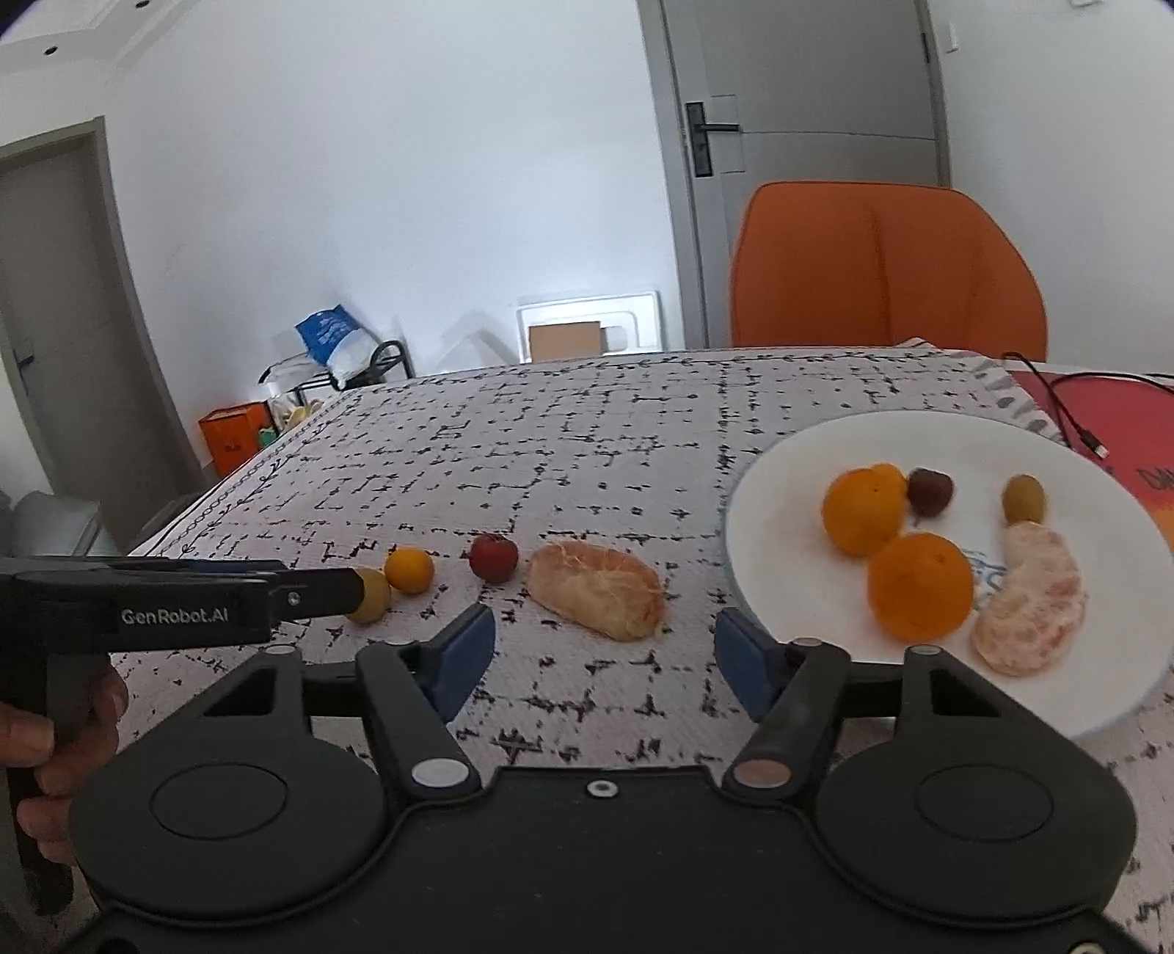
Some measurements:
Q: After a horizontal mirror of the image, is the brownish-yellow fruit @ (1025, 501) found to the right or left of the dark red round fruit @ (491, 555)?
A: Left.
Q: Horizontally speaking, is the brownish-yellow fruit @ (1025, 501) between the dark red round fruit @ (491, 555) and the left edge of the image?
A: No.
Q: Which way should a virtual pan shift the view, right or left, so that the white plate @ (797, 584) drifts toward the edge?
A: Left.
Q: Consider two claims. First: the dark red round fruit @ (491, 555) is farther from the lens than the small orange fruit @ (919, 581). Second: the small orange fruit @ (919, 581) is farther from the lens than the dark red round fruit @ (491, 555). Which one is correct, the second claim or the first claim?
A: The first claim.
